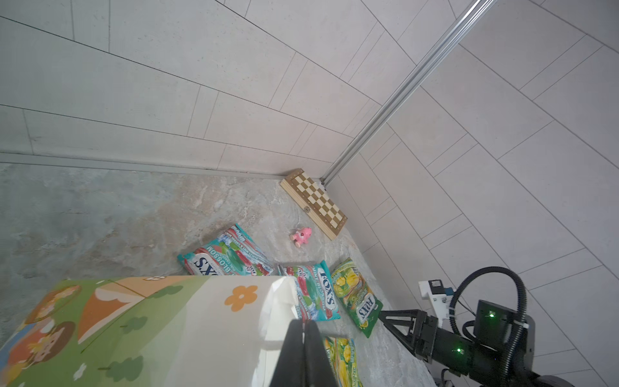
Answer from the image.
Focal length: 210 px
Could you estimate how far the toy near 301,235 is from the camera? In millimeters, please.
approx. 605 mm
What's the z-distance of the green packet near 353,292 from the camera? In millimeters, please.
approx. 589 mm
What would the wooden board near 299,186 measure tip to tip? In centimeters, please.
approx. 24.2 cm
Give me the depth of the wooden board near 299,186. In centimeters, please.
approx. 71.5 cm
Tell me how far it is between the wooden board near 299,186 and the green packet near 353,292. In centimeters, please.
approx. 34.2 cm
